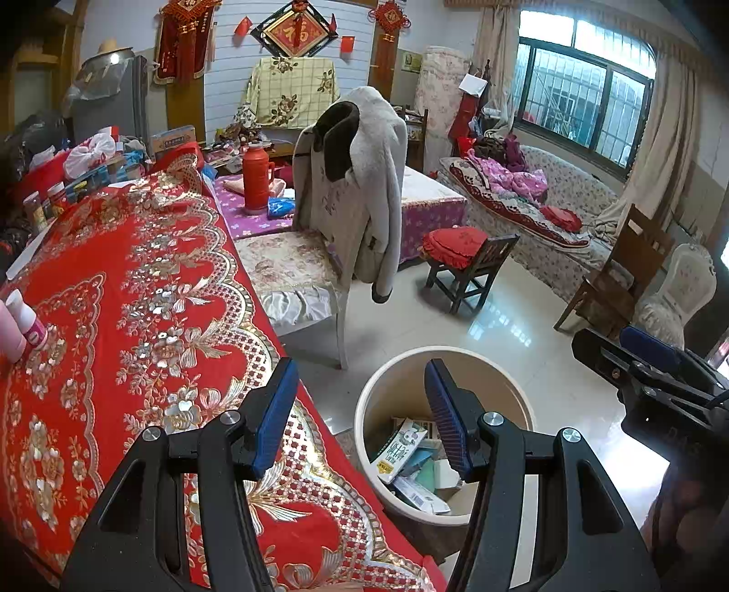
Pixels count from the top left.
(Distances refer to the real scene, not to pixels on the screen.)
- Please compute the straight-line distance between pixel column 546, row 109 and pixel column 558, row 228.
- 180.7 centimetres
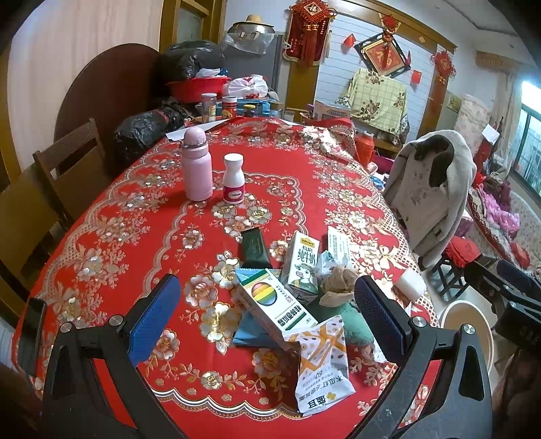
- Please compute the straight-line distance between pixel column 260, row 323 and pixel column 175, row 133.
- 87.6 centimetres
